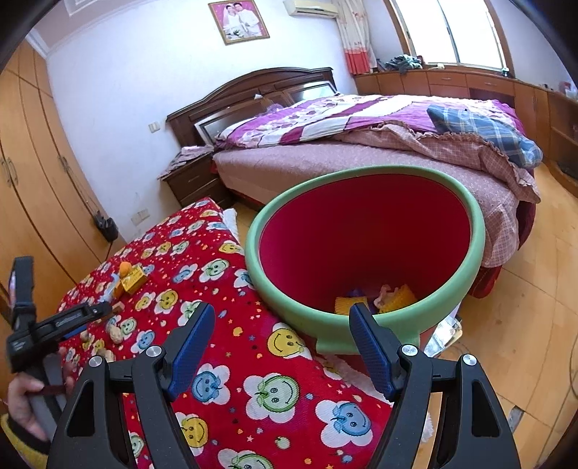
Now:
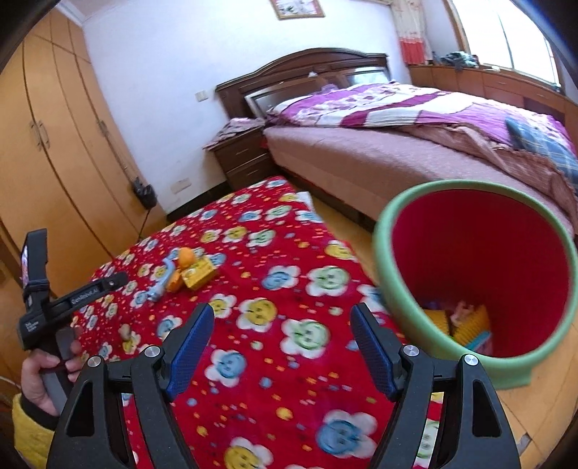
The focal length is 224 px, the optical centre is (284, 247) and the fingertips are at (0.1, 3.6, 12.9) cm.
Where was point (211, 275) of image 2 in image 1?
[142, 280]
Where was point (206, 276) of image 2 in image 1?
[138, 281]
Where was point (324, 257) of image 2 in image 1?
[215, 253]
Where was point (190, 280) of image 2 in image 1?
[127, 286]
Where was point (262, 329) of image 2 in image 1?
[167, 311]
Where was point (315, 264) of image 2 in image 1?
[208, 259]
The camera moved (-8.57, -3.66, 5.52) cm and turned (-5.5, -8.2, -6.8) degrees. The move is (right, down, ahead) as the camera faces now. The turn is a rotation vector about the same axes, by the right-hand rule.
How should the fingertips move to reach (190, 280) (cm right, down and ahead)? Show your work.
In image 1: (127, 286)
Lens distortion: large, but it has little effect on this depth
Corrected for the turn = (127, 286) rotated by (5.5, 8.2, 6.8) degrees = (170, 247)
Disparity in y = 247 - 280 = -33 px
Pixels from centre = 247 - 247 = 0 px
Depth = (focal length × move down - pixels from centre × move ahead) / disparity = (224 × (-3.66) - 0 × 5.52) / (-33) = (-819.84 - 0) / (-33) = -819.84 / (-33) = 24.8 cm
Right of the camera ≈ -11.1 cm
Down from the camera ≈ 4.0 cm
Offset = (right, down, depth) - fingertips = (-11.1, 4.0, 24.8) - (0.1, 3.6, 12.9) = (-11.2, 0.4, 11.9) cm
Between the fingers? no
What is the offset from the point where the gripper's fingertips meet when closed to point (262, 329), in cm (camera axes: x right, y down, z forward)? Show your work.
In image 1: (167, 311)
Lens distortion: too large to triangulate
Depth by eye ≈ 18.9 cm
Right of the camera ≈ -1.9 cm
Down from the camera ≈ 7.3 cm
Offset = (right, down, depth) - fingertips = (-1.9, 7.3, 18.9) - (0.1, 3.6, 12.9) = (-2.0, 3.7, 6.0) cm
Between the fingers? no
